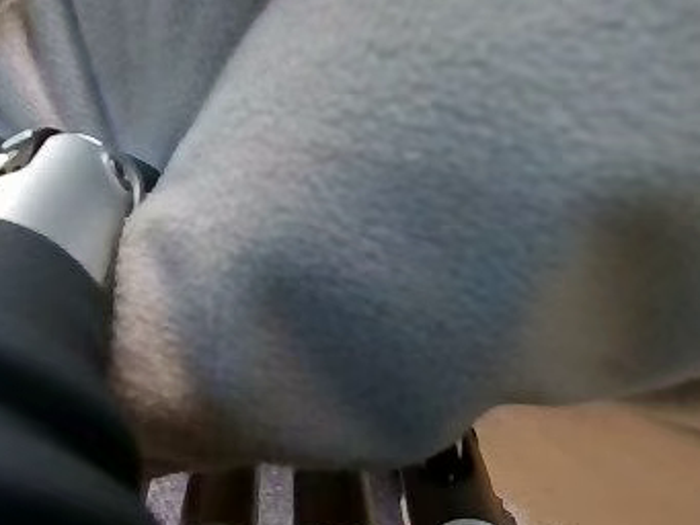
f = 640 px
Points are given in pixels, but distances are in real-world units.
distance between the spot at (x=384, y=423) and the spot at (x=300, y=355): 1.2 cm.
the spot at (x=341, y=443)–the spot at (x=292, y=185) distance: 2.9 cm.
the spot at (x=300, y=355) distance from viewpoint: 6.5 cm.
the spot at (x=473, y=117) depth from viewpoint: 6.2 cm.
